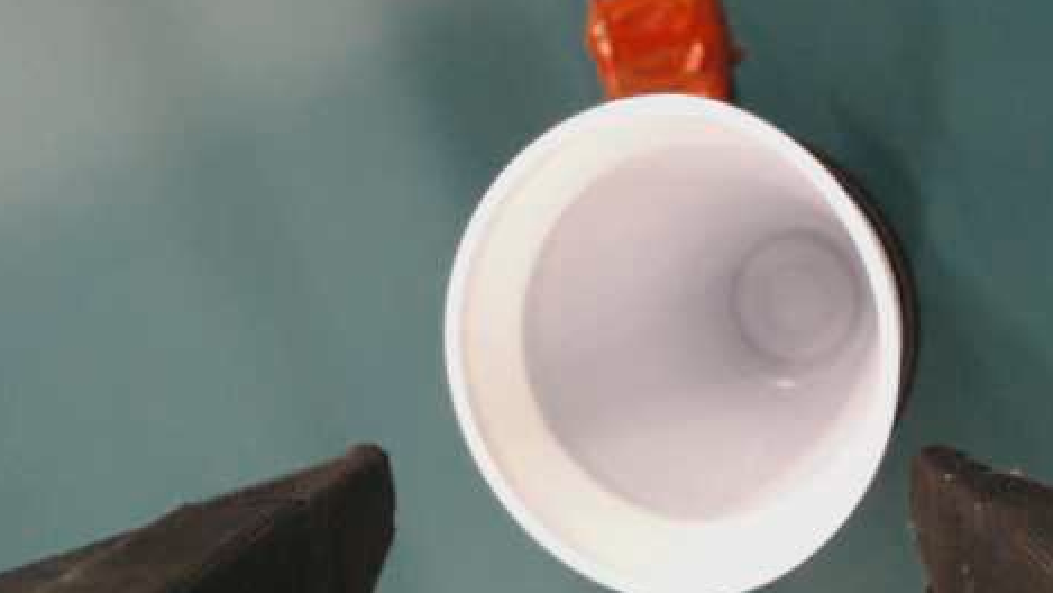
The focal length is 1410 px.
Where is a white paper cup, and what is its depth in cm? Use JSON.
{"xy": [676, 320], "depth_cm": 29.4}
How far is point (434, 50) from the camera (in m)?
0.313
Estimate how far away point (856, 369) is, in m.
0.294
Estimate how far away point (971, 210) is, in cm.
30.7
